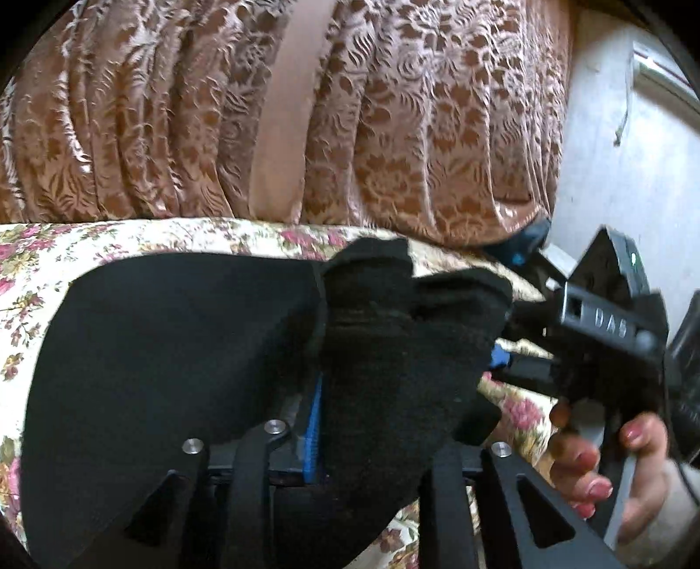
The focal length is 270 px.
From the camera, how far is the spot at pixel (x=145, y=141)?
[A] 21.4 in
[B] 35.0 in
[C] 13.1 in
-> C
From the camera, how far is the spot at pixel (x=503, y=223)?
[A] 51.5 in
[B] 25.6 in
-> B
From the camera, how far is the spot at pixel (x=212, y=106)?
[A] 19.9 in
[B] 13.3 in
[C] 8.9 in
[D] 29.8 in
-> B
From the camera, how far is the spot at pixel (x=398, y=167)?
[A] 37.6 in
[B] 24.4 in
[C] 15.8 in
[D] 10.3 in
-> B
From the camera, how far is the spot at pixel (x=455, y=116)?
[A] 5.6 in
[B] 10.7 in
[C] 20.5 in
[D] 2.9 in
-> C
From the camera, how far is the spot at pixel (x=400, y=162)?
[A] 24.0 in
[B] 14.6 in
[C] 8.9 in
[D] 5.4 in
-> A
